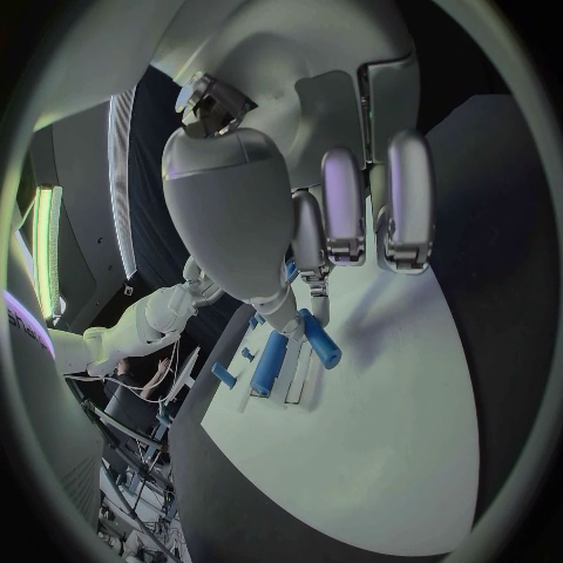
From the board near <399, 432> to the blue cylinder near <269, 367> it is 125 millimetres.
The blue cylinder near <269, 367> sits 155 millimetres from the camera.
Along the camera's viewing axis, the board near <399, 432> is 59 millimetres out.
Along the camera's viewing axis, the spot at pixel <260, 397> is 149 millimetres out.
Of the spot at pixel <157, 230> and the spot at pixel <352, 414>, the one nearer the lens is the spot at pixel <352, 414>.
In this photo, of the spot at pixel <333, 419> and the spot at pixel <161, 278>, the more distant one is the spot at pixel <161, 278>.
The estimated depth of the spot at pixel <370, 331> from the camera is 120 millimetres.
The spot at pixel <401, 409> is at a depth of 66 millimetres.
